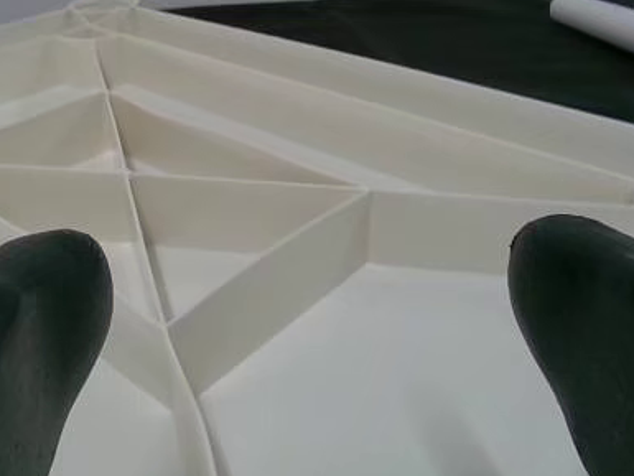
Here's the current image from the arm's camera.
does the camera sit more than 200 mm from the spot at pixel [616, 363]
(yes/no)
No.
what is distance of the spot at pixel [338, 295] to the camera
218 mm.
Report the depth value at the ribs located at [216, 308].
180 mm.
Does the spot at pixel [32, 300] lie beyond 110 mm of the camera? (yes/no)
No.
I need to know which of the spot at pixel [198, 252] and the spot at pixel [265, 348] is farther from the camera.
The spot at pixel [198, 252].
